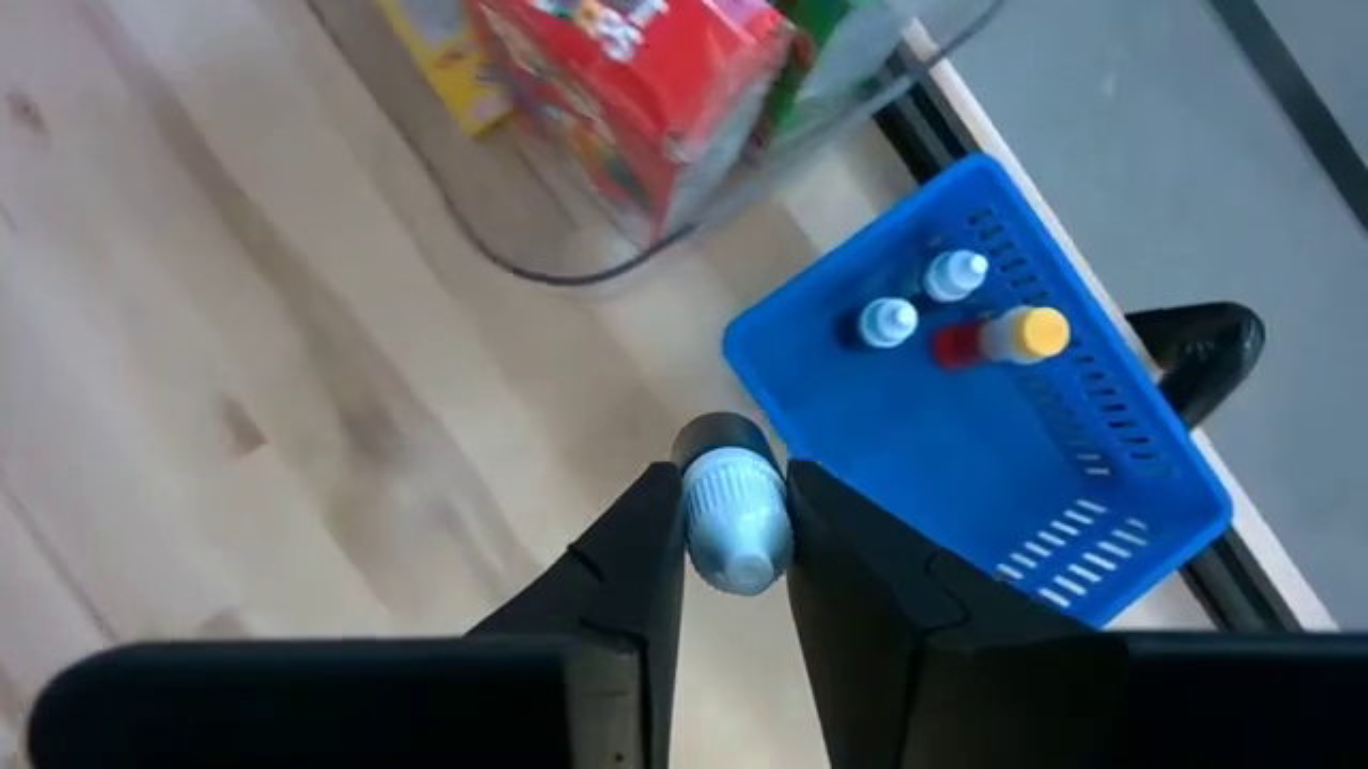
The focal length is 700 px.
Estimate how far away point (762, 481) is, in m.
0.10
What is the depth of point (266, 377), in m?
0.27
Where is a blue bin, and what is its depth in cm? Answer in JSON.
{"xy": [954, 300], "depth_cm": 25.8}
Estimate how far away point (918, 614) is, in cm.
6.2
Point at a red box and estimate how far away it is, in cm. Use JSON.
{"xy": [631, 77], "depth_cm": 15.6}
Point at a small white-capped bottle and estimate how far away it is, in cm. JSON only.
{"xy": [734, 520], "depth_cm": 9.1}
